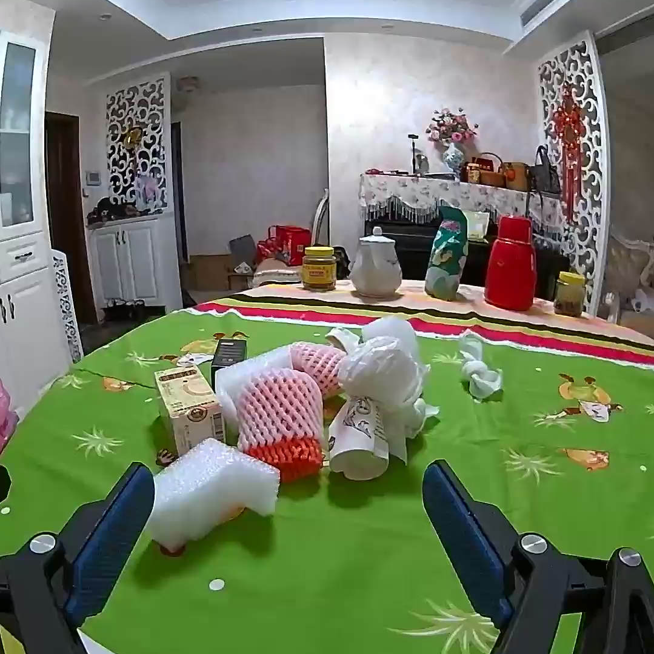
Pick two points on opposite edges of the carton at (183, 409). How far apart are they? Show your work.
Physical span ~ 5.4 cm
Edge pixels: (162, 415), (216, 400)
Apparent span = sqrt((216 - 162)**2 + (415 - 400)**2) = 56 px
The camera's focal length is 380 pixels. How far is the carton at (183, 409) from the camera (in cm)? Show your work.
Distance = focal length * physical span / apparent span = 380 * 5.4 / 56 = 36.6 cm
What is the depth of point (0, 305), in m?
1.439
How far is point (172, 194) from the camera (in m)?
3.164
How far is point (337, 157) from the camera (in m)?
2.550
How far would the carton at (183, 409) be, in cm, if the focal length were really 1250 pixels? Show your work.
Distance = focal length * physical span / apparent span = 1250 * 5.4 / 56 = 120.5 cm
